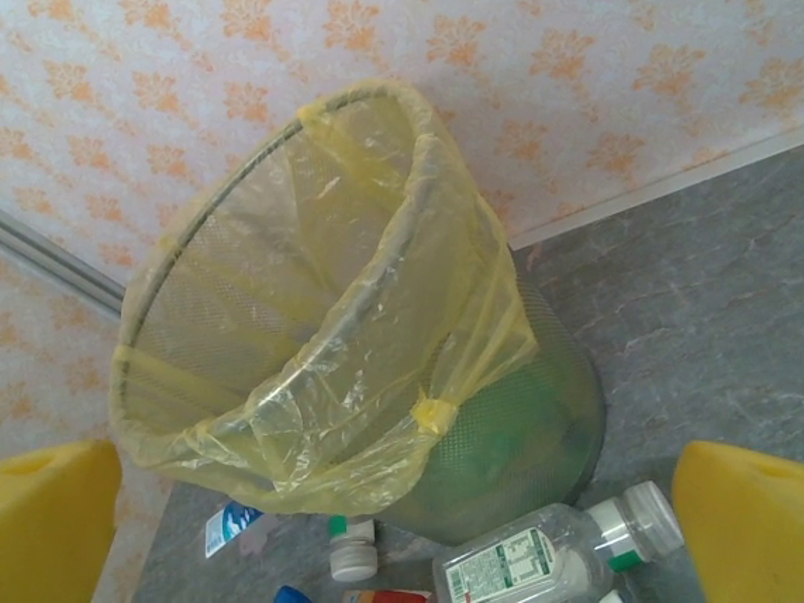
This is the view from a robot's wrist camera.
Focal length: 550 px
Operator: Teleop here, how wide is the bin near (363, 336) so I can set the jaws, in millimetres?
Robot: 207 mm
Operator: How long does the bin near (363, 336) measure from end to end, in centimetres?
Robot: 32.0 cm
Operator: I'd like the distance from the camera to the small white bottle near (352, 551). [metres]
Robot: 0.466 m
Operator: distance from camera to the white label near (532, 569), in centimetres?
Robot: 34.2 cm
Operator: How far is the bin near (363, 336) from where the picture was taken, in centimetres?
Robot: 23.3 cm
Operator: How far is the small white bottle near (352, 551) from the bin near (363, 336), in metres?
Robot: 0.318 m
